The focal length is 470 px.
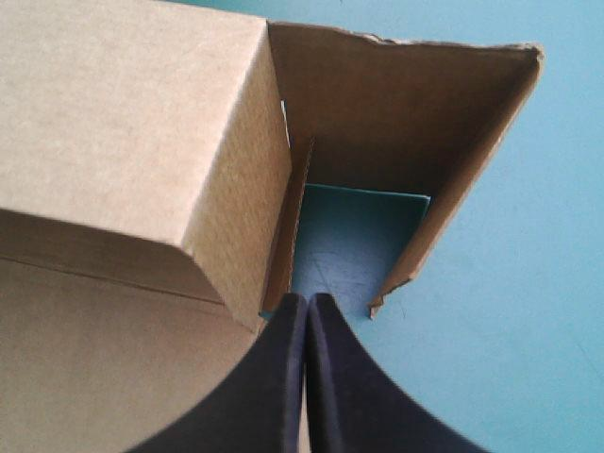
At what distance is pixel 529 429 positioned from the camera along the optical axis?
29.2 centimetres

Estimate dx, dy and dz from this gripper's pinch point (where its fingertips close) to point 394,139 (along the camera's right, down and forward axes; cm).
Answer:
(5.0, -6.8, 13.6)

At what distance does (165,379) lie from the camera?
11.99 inches

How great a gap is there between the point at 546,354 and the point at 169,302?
0.25m

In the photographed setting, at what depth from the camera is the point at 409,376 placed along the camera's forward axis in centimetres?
30.4

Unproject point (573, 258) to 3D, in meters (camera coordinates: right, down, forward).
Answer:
(0.190, 0.037, 0.328)

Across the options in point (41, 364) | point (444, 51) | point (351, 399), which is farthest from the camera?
point (41, 364)

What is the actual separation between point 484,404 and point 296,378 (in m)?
0.26

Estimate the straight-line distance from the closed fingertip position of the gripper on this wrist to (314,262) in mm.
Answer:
208

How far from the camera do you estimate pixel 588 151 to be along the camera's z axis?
35.4 centimetres

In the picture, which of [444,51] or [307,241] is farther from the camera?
[307,241]

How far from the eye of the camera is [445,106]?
0.22 m

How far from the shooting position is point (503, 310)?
0.32 m

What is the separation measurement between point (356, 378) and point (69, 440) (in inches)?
11.38

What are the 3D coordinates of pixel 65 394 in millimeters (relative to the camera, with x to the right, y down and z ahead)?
(-151, 122, 303)

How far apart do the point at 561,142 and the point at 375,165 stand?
0.541ft

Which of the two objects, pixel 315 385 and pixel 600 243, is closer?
pixel 315 385

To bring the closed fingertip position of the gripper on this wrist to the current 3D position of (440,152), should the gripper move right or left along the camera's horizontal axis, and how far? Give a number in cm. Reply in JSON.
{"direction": "right", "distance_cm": 7.7}

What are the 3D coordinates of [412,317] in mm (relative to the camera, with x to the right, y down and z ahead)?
(76, 77, 316)

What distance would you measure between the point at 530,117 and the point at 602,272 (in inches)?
4.92

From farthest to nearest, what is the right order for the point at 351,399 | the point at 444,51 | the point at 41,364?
the point at 41,364, the point at 444,51, the point at 351,399

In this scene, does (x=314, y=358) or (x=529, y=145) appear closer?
(x=314, y=358)

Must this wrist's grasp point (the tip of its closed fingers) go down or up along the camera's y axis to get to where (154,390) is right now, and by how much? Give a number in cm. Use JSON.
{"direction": "down", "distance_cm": 8.8}

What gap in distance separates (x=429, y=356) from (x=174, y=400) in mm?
168

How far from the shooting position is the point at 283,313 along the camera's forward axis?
0.10 metres

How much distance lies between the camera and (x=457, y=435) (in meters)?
0.06

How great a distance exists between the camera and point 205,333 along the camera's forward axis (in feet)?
1.03
